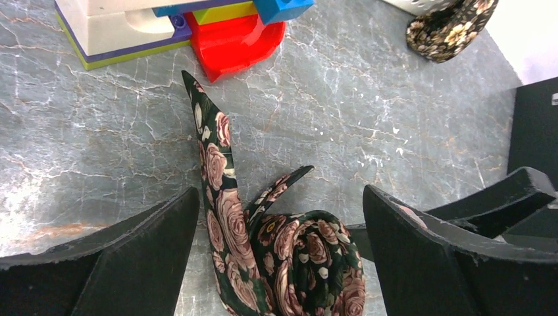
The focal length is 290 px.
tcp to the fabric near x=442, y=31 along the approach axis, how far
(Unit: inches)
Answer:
9.6 in
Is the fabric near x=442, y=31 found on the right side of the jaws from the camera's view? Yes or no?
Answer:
Yes
